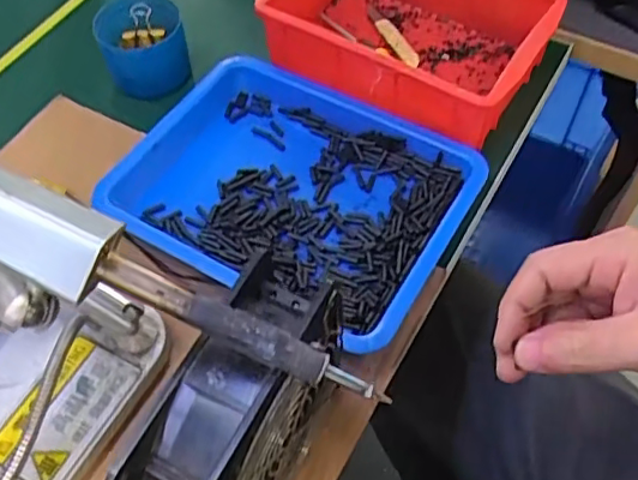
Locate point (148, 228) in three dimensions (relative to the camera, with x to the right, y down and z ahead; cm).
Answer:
(-10.8, -0.7, 43.2)

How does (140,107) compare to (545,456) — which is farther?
(140,107)

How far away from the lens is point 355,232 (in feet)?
1.474

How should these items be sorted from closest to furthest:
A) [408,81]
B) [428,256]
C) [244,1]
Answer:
[428,256], [408,81], [244,1]

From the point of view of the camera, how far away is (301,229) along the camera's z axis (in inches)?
17.73

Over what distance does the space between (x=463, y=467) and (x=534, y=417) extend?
0.137 m

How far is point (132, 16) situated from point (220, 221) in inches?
7.76

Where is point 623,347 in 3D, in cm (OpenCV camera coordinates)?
(14.2, 5.0, 31.9)

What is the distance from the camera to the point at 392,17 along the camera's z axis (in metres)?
0.590

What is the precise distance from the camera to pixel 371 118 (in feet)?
1.601

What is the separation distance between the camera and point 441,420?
591mm

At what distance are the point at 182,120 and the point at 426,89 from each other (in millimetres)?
179

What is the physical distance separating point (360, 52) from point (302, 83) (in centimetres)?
5.5

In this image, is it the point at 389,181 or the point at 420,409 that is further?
the point at 420,409

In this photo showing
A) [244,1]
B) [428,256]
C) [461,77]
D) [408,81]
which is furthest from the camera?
[244,1]

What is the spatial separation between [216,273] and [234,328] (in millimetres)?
161

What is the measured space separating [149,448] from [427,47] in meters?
0.405

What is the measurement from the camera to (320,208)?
18.26 inches

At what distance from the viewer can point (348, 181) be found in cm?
47.8

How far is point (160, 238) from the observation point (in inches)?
16.76

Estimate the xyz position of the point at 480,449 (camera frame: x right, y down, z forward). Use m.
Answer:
(0.138, 0.179, 0.583)

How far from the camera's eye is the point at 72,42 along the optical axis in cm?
57.7

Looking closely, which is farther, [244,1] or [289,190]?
[244,1]
